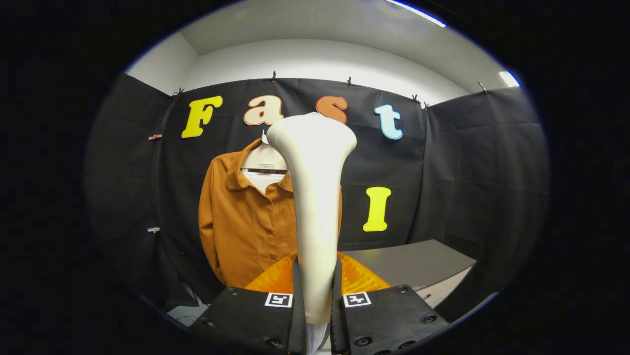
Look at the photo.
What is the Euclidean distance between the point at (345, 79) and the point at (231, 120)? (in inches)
31.5 in
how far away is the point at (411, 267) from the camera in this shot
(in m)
0.378 m
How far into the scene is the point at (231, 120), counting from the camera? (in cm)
75.7 cm
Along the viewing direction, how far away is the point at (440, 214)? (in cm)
78.1 cm
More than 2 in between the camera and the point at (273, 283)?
yep
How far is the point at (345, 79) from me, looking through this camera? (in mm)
867 mm
